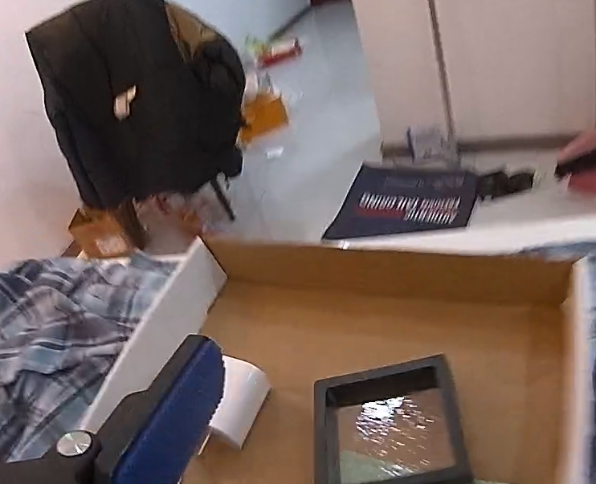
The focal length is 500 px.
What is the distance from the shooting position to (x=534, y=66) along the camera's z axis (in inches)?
53.79

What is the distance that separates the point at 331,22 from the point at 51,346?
3695 mm

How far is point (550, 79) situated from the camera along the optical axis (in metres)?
1.37

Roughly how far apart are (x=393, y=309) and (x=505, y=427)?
0.10 m

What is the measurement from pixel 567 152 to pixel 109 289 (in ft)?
4.50

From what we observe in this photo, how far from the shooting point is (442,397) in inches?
8.52

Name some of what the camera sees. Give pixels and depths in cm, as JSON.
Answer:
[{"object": "black square frame case", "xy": [393, 432], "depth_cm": 23.2}, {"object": "shallow cardboard box", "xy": [408, 304], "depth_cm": 28.6}, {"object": "white charger", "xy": [239, 403], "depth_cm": 25.3}]

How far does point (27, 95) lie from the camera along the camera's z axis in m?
1.73

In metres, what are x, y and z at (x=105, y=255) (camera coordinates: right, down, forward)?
(-0.770, 0.063, 1.860)

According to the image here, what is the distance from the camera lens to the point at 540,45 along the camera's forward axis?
1.31 metres

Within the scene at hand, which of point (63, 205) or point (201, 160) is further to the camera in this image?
point (63, 205)

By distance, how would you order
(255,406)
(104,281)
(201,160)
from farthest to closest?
(201,160) > (104,281) > (255,406)

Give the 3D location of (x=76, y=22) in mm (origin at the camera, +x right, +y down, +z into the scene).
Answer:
(-689, -617, 1258)

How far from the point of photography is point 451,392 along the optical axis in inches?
8.52

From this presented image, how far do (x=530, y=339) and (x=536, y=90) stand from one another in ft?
4.76

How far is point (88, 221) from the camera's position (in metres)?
1.81

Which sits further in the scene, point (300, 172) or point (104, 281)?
point (300, 172)

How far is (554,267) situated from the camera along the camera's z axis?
22.7cm
